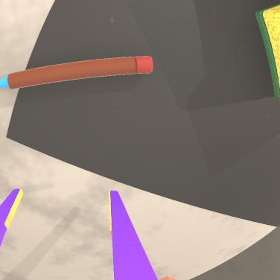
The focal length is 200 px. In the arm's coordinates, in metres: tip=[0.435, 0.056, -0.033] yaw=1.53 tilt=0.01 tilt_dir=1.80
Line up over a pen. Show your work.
Pen: pixel (76, 71)
Where the gripper would land: (67, 174)
Gap right in the picture ≈ 0.011 m
Gap up in the picture ≈ 0.066 m
Picture right, in the arm's axes = (cos(yaw), sin(yaw)) = (cos(1.53), sin(1.53)) = (0.041, 0.999)
Picture up, in the arm's axes = (-sin(yaw), cos(yaw)) = (-0.999, 0.041)
Move = gap right × picture right + gap up × picture up = 0.011 × (0.041, 0.999) + 0.066 × (-0.999, 0.041) = (-0.065, 0.014) m
Target = tip + move = (0.435, 0.056) + (-0.065, 0.014) = (0.370, 0.070) m
Length of the move = √((-0.065)² + 0.014²) = 0.066 m
Already lined up (within 0.02 m)? 0.066 ≥ 0.02, so no
